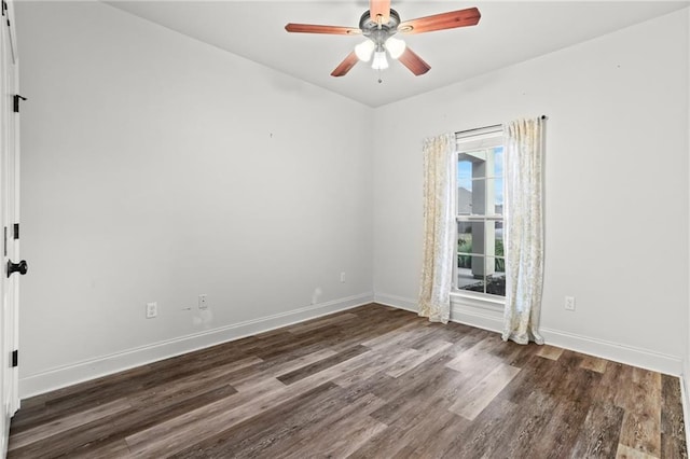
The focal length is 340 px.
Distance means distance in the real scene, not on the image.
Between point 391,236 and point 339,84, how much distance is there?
2047 mm

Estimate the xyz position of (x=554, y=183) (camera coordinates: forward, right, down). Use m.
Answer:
(3.22, 1.98, -0.43)

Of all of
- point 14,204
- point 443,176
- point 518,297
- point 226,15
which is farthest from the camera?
point 443,176

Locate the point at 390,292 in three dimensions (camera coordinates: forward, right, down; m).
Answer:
(4.68, 0.63, 0.87)

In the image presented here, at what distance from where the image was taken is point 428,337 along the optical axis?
11.3ft

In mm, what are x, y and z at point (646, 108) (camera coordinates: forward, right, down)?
(2752, 2434, -980)

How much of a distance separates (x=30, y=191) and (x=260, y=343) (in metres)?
2.11

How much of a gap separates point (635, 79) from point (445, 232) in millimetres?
2118

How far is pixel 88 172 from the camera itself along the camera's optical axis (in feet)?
8.22

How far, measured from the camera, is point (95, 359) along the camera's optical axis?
2.53 metres

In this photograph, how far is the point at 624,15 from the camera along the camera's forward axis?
8.72 ft

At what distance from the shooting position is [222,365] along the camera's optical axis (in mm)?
2777

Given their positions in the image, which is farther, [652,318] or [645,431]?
[652,318]

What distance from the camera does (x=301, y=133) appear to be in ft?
12.9

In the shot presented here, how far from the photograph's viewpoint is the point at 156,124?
111 inches

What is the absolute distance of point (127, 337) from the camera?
2.69m

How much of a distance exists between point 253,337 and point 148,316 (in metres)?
1.01

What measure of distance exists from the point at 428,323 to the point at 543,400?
5.49 ft

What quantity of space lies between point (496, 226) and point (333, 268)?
1983mm

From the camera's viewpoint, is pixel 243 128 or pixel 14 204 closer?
pixel 14 204

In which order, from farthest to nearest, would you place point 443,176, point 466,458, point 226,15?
point 443,176, point 226,15, point 466,458

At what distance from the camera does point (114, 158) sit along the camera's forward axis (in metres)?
2.62

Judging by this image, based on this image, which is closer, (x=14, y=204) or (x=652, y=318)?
(x=14, y=204)
